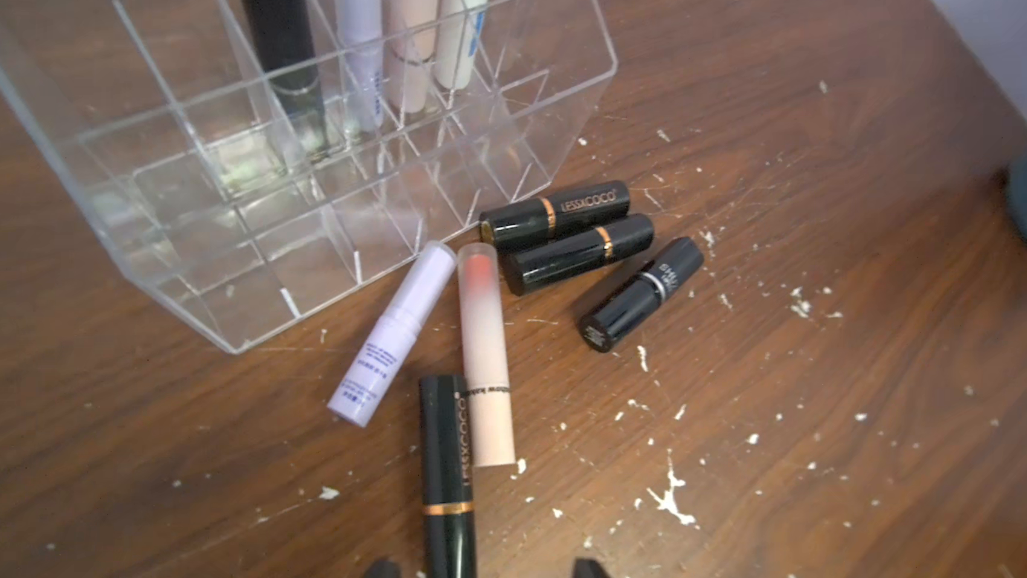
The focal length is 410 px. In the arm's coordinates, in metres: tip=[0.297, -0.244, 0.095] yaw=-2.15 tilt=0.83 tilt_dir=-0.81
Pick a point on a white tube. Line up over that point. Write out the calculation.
White tube: at (482, 315)
Where the gripper would land: (441, 537)
Offset right in the picture ≈ 0.017 m
Offset up in the picture ≈ 0.083 m
Picture right, in the arm's axes = (cos(yaw), sin(yaw)) = (cos(-2.15), sin(-2.15)) = (-0.547, -0.837)
Picture up, in the arm's axes = (-sin(yaw), cos(yaw)) = (0.837, -0.547)
Move = offset right · picture right + offset up · picture up = 0.017 · (-0.547, -0.837) + 0.083 · (0.837, -0.547) = (0.060, -0.060) m
Target = tip + move = (0.297, -0.244) + (0.060, -0.060) = (0.357, -0.304) m
Length of the move = √(0.060² + (-0.060)²) = 0.085 m
Lined up before the move (within 0.02 m)? 0.085 ≥ 0.02, so no
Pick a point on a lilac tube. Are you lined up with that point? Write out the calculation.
Lilac tube: at (381, 356)
Where the gripper would land: (441, 537)
Offset right in the picture ≈ -0.025 m
Offset up in the picture ≈ 0.062 m
Picture right, in the arm's axes = (cos(yaw), sin(yaw)) = (cos(-2.15), sin(-2.15)) = (-0.547, -0.837)
Picture up, in the arm's axes = (-sin(yaw), cos(yaw)) = (0.837, -0.547)
Move = offset right · picture right + offset up · picture up = -0.025 · (-0.547, -0.837) + 0.062 · (0.837, -0.547) = (0.066, -0.013) m
Target = tip + move = (0.297, -0.244) + (0.066, -0.013) = (0.363, -0.257) m
Length of the move = √(0.066² + (-0.013)²) = 0.067 m
Lined up (within 0.02 m)? 0.067 ≥ 0.02, so no
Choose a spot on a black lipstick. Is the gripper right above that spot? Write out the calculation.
Black lipstick: at (635, 300)
Where the gripper would land: (441, 537)
Offset right in the picture ≈ 0.092 m
Offset up in the picture ≈ 0.096 m
Picture right, in the arm's axes = (cos(yaw), sin(yaw)) = (cos(-2.15), sin(-2.15)) = (-0.547, -0.837)
Picture up, in the arm's axes = (-sin(yaw), cos(yaw)) = (0.837, -0.547)
Move = offset right · picture right + offset up · picture up = 0.092 · (-0.547, -0.837) + 0.096 · (0.837, -0.547) = (0.030, -0.130) m
Target = tip + move = (0.297, -0.244) + (0.030, -0.130) = (0.327, -0.374) m
Length of the move = √(0.030² + (-0.130)²) = 0.133 m
Lined up (within 0.02 m)? 0.133 ≥ 0.02, so no
